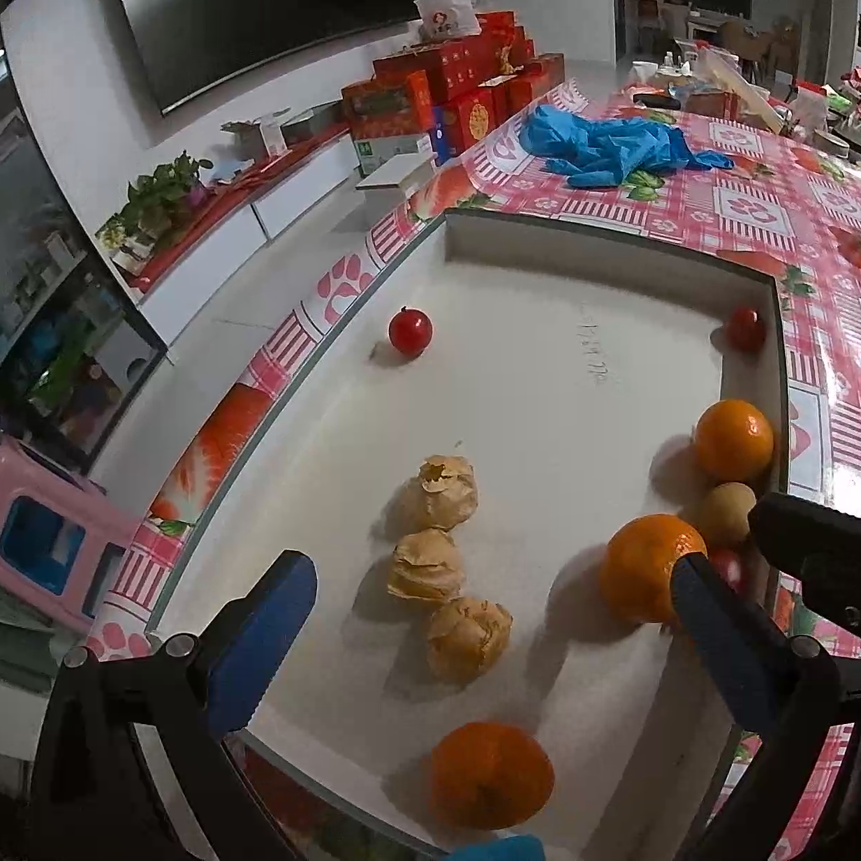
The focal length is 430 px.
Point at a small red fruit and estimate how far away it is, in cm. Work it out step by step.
Location: (412, 329)
Opposite edges: (395, 347), (426, 315)
Apparent span = √((426 - 395)² + (347 - 315)²) = 45 px
Real span ≈ 2.3 cm
Distance = focal length · real span / apparent span = 430 · 2.3 / 45 = 22.0 cm
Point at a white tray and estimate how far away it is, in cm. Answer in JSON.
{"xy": [571, 367], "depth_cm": 21.0}
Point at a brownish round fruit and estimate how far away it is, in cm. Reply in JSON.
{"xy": [489, 774], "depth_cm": 9.2}
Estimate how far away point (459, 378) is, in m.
0.214
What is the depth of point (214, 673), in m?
0.056
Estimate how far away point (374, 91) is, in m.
1.297
